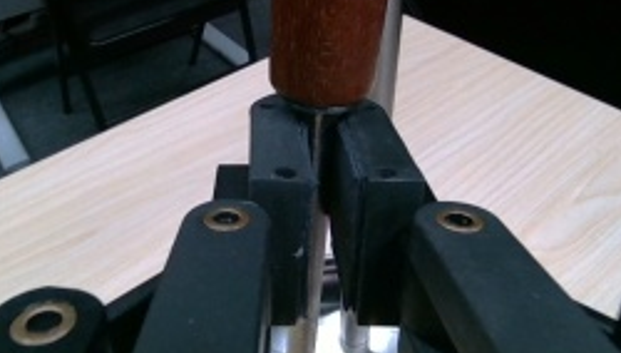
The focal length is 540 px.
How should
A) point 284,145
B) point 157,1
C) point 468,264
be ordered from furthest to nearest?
point 157,1
point 284,145
point 468,264

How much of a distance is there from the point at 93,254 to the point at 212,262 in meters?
0.373

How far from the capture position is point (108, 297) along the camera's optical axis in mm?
377

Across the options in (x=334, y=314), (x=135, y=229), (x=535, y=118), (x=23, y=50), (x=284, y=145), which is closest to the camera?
(x=284, y=145)

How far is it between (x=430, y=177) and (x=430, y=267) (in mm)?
401

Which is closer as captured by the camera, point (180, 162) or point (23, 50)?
point (180, 162)

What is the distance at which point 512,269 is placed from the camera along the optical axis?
6.7 cm

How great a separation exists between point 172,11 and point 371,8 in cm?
113.8

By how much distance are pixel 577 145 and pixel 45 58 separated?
1.676m

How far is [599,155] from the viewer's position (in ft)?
1.609

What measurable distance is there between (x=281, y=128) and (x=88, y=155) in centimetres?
44.0

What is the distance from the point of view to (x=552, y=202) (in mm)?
447

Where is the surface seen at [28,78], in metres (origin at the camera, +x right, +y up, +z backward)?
(-0.882, 0.306, -1.614)

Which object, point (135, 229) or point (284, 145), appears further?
point (135, 229)

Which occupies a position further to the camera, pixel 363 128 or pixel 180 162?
pixel 180 162

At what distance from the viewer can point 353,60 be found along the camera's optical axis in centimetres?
9.2

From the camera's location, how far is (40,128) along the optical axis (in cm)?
144.3

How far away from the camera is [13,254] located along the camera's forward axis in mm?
402

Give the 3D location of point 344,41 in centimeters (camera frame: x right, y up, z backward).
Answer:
(0.6, 2.3, -9.0)

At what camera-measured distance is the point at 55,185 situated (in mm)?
457

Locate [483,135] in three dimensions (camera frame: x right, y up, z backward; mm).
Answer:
(159, 39, -508)

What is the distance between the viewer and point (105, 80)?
1.599 meters

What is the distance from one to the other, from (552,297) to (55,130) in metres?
1.556
